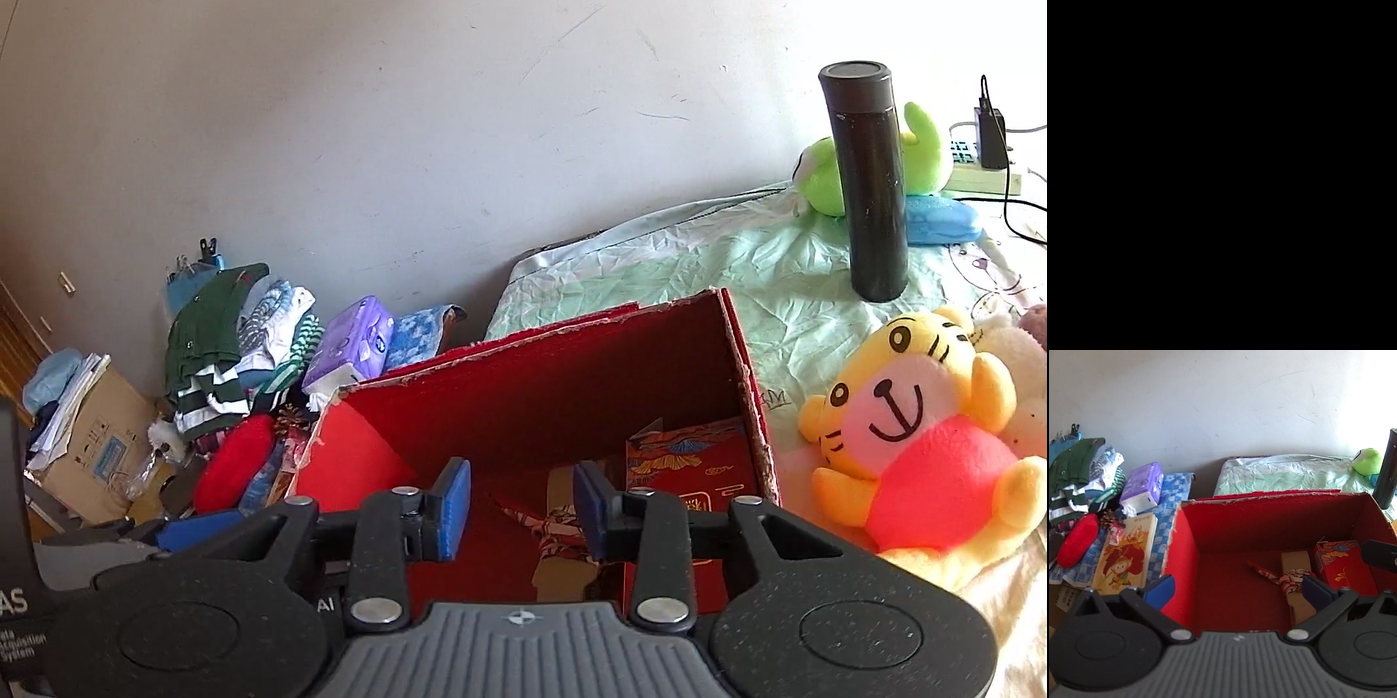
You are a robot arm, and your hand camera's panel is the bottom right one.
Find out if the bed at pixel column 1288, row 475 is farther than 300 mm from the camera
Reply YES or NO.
YES

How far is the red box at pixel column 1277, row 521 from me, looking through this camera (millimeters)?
about 299 mm

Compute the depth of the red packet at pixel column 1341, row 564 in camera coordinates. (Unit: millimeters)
about 263 mm

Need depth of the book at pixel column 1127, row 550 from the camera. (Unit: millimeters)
about 400 mm

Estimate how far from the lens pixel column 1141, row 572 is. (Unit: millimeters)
about 359 mm

